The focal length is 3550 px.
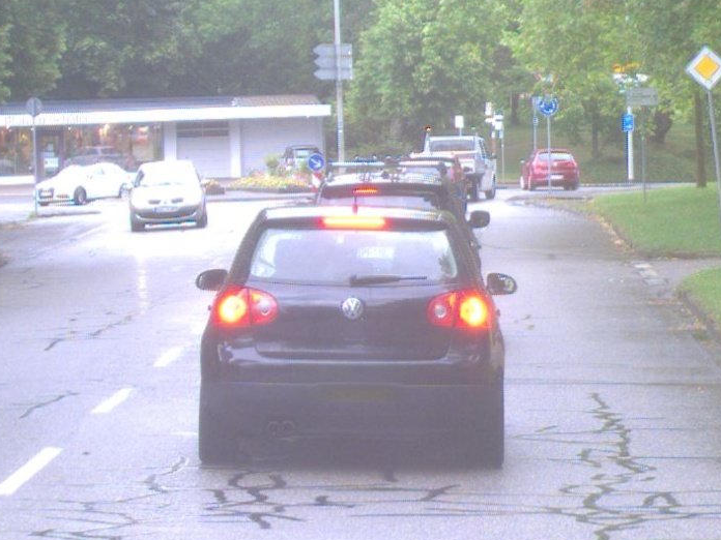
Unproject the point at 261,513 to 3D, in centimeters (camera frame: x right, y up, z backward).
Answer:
(-48, -118, -1736)

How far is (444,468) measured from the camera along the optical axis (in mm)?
20143

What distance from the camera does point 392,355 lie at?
19.4m

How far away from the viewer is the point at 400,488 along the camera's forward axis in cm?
1873

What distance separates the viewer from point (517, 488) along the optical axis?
18661 millimetres

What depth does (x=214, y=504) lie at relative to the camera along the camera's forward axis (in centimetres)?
1794

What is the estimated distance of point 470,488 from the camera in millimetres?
18841

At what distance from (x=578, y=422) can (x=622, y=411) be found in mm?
1073

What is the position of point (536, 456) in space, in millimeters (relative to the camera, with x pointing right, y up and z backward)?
(1040, -1098, -20967)

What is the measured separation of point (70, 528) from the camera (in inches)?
663

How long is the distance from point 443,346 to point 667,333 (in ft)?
55.2

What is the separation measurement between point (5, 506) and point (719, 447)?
5.57 m

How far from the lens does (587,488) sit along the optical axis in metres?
18.7

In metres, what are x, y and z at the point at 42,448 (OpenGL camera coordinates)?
(-1.91, -1.07, -21.46)

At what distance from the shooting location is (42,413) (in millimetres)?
24339

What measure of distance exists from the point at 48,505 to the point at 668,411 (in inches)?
298
